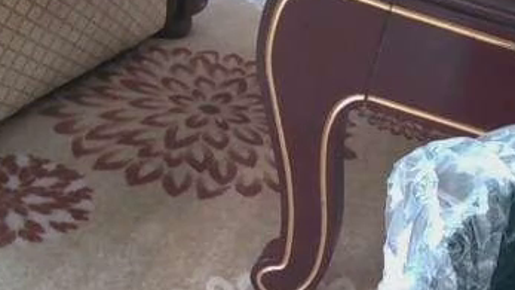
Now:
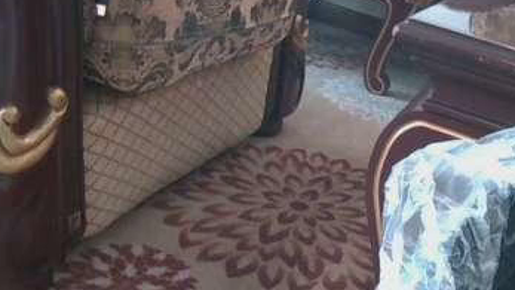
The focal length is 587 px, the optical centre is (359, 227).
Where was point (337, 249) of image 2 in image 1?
[252, 152]
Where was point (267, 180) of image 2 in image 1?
[174, 83]
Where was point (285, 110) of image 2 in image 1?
[193, 7]
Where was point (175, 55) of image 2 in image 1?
out of view
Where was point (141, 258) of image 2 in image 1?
[27, 169]
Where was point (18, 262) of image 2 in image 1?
out of view
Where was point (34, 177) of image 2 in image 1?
out of view
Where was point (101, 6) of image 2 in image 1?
out of view
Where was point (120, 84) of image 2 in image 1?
out of view
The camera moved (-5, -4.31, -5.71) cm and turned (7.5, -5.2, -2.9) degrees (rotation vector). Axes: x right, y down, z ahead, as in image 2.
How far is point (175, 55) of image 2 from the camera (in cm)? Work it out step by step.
Same point in image 1: out of view, so can't triangulate
Depth: about 84.5 cm
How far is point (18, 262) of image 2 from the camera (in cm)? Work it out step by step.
Same point in image 1: out of view, so can't triangulate
Depth: about 75.2 cm
